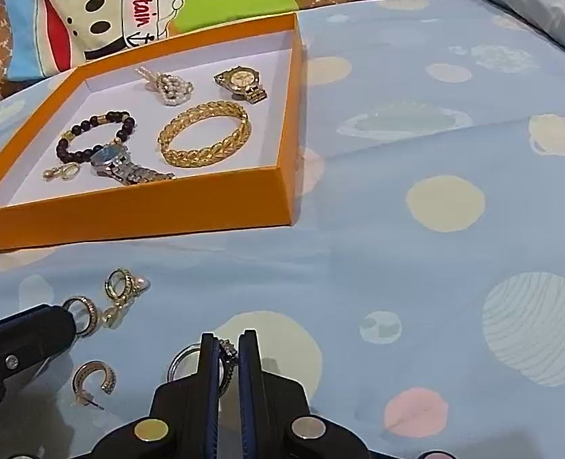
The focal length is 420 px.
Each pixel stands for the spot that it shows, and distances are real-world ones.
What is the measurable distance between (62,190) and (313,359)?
200 millimetres

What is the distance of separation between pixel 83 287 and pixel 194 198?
0.223 feet

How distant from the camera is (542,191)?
0.166m

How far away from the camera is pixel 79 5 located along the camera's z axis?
1.481 ft

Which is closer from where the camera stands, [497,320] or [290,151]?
[497,320]

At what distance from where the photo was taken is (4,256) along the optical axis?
21.1 cm

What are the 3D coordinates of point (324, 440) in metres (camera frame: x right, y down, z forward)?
(0.009, 0.040, 0.074)

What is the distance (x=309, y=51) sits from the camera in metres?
0.312

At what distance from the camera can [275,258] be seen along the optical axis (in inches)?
6.72

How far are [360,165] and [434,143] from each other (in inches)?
1.67

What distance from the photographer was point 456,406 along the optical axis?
0.114 m

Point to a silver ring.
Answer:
(190, 365)

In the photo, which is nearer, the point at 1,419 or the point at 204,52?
the point at 1,419

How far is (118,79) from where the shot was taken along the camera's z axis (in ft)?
1.133

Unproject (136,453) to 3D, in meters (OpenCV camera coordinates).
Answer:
(-0.026, 0.041, 0.066)

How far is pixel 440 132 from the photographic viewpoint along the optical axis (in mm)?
209

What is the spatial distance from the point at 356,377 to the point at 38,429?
0.122 m

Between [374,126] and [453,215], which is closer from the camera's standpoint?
[453,215]
